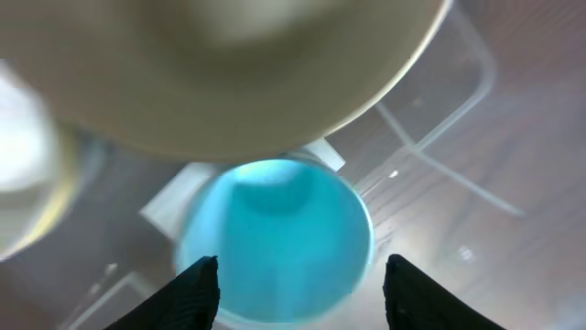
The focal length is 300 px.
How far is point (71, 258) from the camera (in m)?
0.207
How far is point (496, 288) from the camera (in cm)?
23.8
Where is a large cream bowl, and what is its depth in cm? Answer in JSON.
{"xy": [229, 63], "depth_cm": 16.1}
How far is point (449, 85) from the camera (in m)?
0.201
